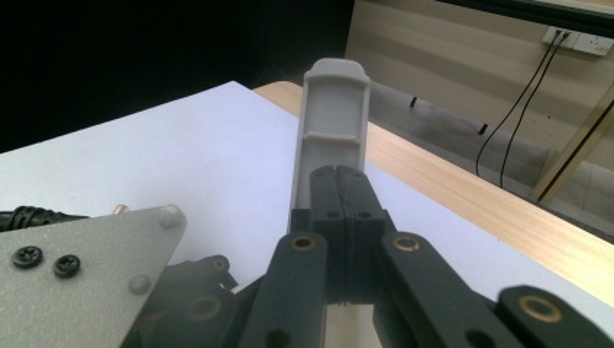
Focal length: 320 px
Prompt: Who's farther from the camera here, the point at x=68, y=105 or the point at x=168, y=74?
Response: point at x=168, y=74

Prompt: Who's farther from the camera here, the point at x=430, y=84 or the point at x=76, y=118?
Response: point at x=430, y=84

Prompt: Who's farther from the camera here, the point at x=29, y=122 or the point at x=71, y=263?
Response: point at x=29, y=122

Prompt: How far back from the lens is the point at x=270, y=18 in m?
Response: 0.878

